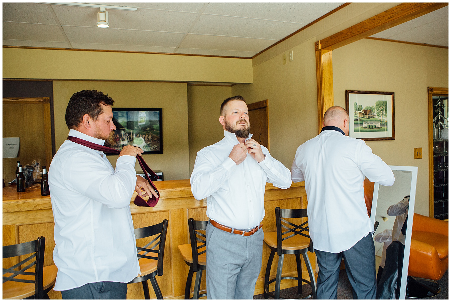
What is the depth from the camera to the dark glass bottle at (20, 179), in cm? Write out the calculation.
Edge pixels: (20, 164), (21, 192)
Actual size parallel to the image plane ≈ 23.8 cm
Size in the image = sqrt((21 - 20)^2 + (192 - 164)^2) = 28 px
Focal length ≈ 310 px
Distance from the camera = focal length * actual size / size in the image = 310 * 23.8 / 28 = 263.5 cm
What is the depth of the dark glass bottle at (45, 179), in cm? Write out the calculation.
Edge pixels: (44, 165), (45, 195)
Actual size parallel to the image plane ≈ 23.3 cm
Size in the image = sqrt((45 - 44)^2 + (195 - 165)^2) = 30 px
Distance from the camera = focal length * actual size / size in the image = 310 * 23.3 / 30 = 240.8 cm
